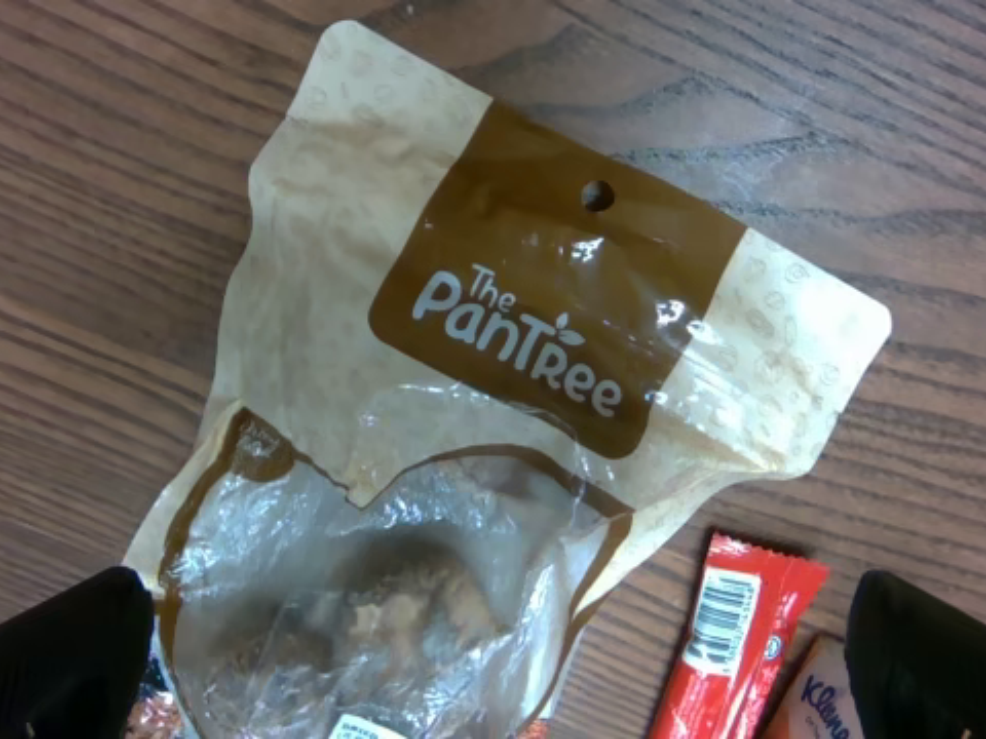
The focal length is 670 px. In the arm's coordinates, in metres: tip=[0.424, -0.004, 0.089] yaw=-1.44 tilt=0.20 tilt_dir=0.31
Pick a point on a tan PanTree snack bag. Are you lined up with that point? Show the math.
Tan PanTree snack bag: at (533, 356)
Where the gripper would land: (496, 441)
Offset right in the picture ~ 0.008 m
Offset up in the picture ~ 0.021 m
Picture right, in the arm's axes = (cos(yaw), sin(yaw)) = (cos(-1.44), sin(-1.44)) = (0.130, -0.991)
Picture up, in the arm's axes = (-sin(yaw), cos(yaw)) = (0.991, 0.130)
Move = offset right * picture right + offset up * picture up = 0.008 * (0.130, -0.991) + 0.021 * (0.991, 0.130) = (0.022, -0.005) m
Goal = tip + move = (0.424, -0.004) + (0.022, -0.005) = (0.446, -0.009) m
Distance to move = sqrt(0.022**2 + (-0.005)**2) = 0.023 m
Lined up (within 0.02 m)? 0.023 >= 0.02, so no
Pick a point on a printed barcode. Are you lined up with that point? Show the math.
Printed barcode: at (728, 594)
Where the gripper would land: (496, 441)
Offset right in the picture ~ 0.067 m
Offset up in the picture ~ -0.052 m
Picture right, in the arm's axes = (cos(yaw), sin(yaw)) = (cos(-1.44), sin(-1.44)) = (0.130, -0.991)
Picture up, in the arm's axes = (-sin(yaw), cos(yaw)) = (0.991, 0.130)
Move = offset right * picture right + offset up * picture up = 0.067 * (0.130, -0.991) + (-0.052) * (0.991, 0.130) = (-0.043, -0.073) m
Goal = tip + move = (0.424, -0.004) + (-0.043, -0.073) = (0.381, -0.077) m
Distance to move = sqrt((-0.043)**2 + (-0.073)**2) = 0.085 m
Lined up (within 0.02 m)? 0.085 >= 0.02, so no
